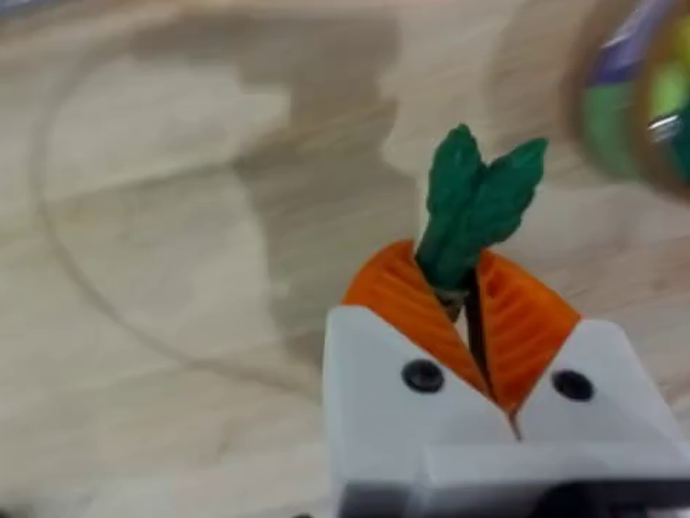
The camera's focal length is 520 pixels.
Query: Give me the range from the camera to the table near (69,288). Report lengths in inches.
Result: It's roughly 14.4 in from the lens.
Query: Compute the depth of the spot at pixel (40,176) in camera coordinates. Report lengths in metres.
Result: Estimated at 0.351 m.
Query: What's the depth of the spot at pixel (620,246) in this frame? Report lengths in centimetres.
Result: Roughly 41.5 cm from the viewpoint.
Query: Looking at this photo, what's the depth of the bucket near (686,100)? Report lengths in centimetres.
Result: I'd estimate 34.0 cm.
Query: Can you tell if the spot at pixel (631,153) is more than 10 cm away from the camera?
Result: yes
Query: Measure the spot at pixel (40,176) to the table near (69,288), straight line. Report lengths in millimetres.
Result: 81 mm
